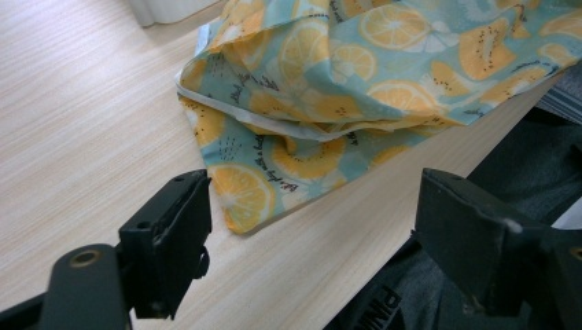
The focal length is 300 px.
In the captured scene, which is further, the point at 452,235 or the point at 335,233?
the point at 335,233

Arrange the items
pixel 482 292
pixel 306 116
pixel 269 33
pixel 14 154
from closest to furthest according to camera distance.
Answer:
pixel 482 292 < pixel 269 33 < pixel 306 116 < pixel 14 154

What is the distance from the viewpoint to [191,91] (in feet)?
0.624

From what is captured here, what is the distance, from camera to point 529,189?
0.254 meters

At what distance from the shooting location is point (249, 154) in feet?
0.630

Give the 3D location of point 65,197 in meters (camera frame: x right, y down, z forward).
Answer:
(-0.140, 0.020, 0.183)

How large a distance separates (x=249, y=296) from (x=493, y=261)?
124 millimetres

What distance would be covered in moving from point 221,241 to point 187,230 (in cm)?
9.2

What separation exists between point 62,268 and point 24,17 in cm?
31.9

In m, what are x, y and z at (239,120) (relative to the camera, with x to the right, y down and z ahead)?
(-0.031, -0.027, 0.181)

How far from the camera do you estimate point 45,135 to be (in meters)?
0.204

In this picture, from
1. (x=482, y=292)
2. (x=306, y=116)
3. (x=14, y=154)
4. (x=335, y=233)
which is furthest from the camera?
(x=14, y=154)

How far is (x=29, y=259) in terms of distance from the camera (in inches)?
6.51

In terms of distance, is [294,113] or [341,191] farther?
[341,191]

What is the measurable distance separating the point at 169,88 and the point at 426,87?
180 millimetres

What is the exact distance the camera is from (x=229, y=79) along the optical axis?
0.544 ft

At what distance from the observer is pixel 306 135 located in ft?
0.556

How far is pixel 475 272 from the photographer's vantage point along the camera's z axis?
0.070 meters

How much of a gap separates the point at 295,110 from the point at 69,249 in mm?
150

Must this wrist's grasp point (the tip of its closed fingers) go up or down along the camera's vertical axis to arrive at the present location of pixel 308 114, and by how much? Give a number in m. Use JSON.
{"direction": "up", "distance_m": 0.032}

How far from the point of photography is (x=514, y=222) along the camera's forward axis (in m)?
0.063

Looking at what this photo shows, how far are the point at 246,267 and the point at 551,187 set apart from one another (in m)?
0.264

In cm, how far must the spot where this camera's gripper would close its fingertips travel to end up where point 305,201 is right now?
6.7

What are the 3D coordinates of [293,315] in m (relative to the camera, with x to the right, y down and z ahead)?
(0.001, 0.077, 0.153)

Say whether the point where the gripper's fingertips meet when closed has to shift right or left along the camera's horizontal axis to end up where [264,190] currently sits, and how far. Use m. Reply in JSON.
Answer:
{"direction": "left", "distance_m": 0.026}

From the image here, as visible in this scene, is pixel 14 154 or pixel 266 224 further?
pixel 14 154

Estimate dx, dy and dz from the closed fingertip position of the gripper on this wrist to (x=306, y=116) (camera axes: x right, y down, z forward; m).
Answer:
(-0.002, -0.032, 0.037)
